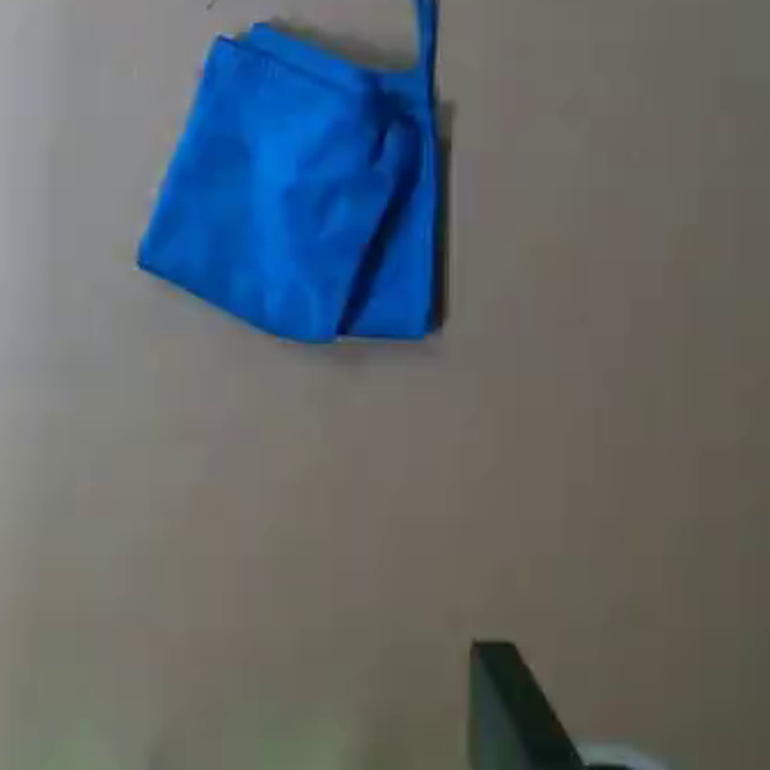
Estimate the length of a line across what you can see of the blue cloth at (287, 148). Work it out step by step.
True size: about 15.7 cm
Opposite edges: (287, 37), (287, 335)
Size in the image = 335 - 37 = 298 px
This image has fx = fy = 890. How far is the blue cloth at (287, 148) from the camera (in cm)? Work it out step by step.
Distance = focal length * true size / size in the image = 890 * 15.7 / 298 = 46.9 cm
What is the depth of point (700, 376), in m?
0.507
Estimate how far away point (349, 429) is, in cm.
52.7
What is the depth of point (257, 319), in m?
0.496
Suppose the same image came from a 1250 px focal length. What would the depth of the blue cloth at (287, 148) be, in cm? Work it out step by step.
Distance = focal length * true size / size in the image = 1250 * 15.7 / 298 = 65.9 cm
